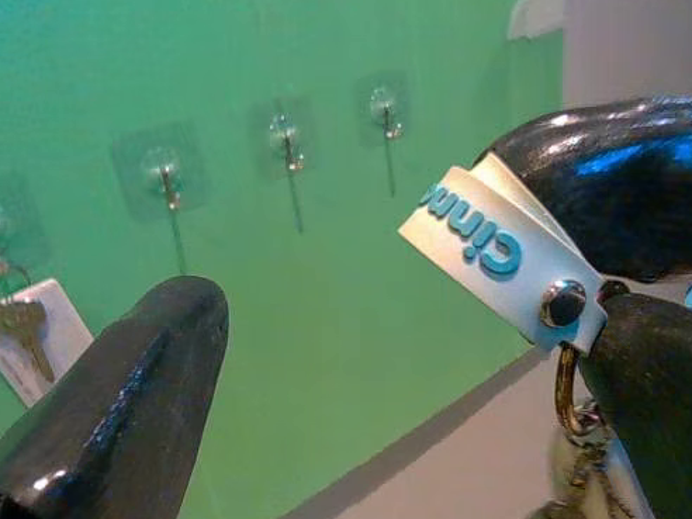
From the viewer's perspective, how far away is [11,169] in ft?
0.98

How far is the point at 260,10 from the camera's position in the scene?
36.3 centimetres

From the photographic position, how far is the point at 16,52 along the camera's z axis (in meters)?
0.29

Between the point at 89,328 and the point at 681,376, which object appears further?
the point at 89,328

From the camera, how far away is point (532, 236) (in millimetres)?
87

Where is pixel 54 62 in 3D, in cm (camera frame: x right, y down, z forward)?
(-15.1, -10.2, 30.0)

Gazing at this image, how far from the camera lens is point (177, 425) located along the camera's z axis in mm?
77

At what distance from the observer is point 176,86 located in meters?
0.34

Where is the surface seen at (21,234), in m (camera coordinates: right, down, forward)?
(-0.172, -0.013, 0.309)

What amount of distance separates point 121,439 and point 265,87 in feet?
1.12

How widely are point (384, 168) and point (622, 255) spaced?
1.208ft

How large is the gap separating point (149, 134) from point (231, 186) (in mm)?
61

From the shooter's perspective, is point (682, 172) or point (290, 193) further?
point (290, 193)

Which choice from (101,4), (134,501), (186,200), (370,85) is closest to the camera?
(134,501)

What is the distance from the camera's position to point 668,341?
79 mm

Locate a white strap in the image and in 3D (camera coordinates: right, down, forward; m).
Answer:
[497, 236], at (0.023, -0.003, 0.088)

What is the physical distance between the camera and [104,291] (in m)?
0.34

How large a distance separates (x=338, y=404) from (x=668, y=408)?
0.42 meters

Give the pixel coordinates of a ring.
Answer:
[564, 391]
